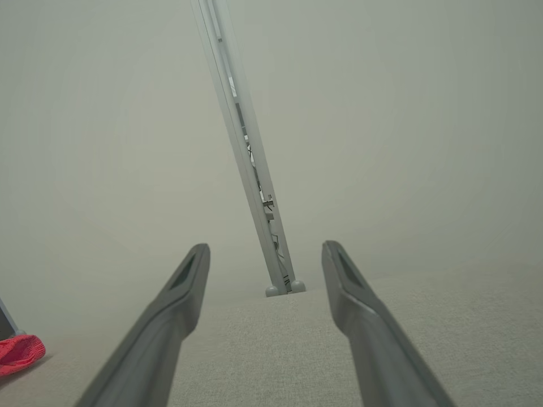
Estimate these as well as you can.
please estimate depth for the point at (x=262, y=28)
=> 62.0 cm.
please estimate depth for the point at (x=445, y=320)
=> 34.3 cm.
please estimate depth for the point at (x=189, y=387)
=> 32.3 cm.
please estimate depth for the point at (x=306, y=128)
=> 66.9 cm.
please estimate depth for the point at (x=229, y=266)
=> 77.8 cm.
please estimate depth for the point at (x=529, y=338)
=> 28.7 cm.
